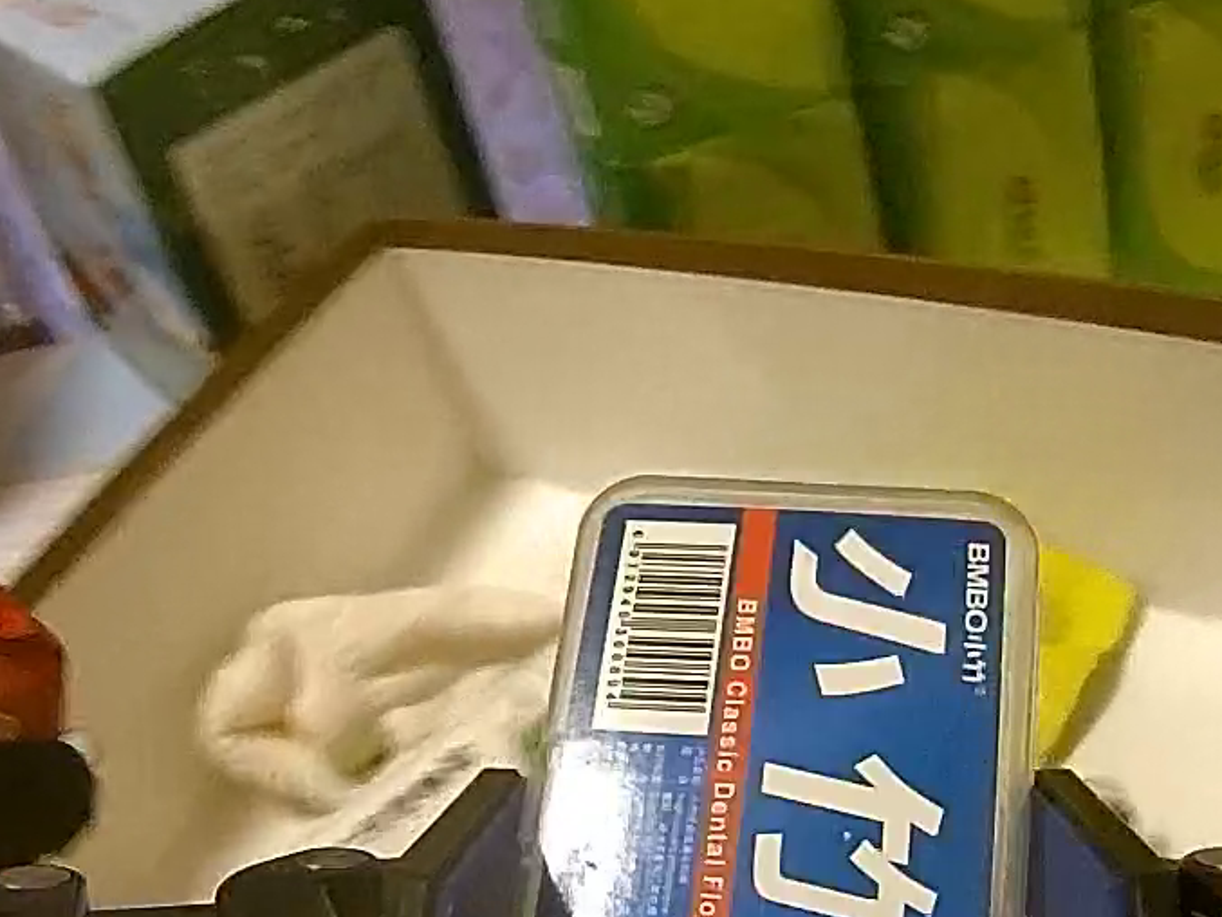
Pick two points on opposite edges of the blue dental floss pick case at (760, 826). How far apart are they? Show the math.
Real span ~ 4.8 cm
Edges: (529, 814), (1027, 842)
Span in the image = sqrt((1027 - 529)**2 + (842 - 814)**2) = 499 px
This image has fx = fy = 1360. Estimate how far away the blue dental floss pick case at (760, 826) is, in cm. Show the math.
Distance from the camera = focal length * real span / span in the image = 1360 * 4.8 / 499 = 13.1 cm
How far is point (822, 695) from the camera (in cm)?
13.0
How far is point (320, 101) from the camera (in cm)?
42.3
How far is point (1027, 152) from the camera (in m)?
0.430
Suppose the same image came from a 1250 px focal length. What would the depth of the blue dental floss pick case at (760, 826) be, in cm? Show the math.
Distance from the camera = focal length * real span / span in the image = 1250 * 4.8 / 499 = 12.0 cm
